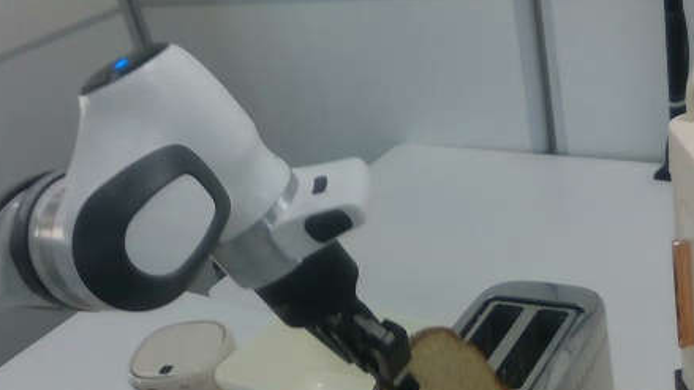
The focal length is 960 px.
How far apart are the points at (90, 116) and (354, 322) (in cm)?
24.5
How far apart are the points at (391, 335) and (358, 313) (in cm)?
3.1
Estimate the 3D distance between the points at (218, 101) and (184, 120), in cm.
3.1
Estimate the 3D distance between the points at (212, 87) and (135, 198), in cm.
10.2
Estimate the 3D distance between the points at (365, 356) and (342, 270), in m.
0.083
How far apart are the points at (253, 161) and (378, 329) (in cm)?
16.2
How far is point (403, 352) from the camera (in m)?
0.754
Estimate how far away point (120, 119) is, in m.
0.606
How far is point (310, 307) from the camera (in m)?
0.719
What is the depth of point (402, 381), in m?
0.798
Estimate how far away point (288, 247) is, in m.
0.679
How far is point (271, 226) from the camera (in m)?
0.670
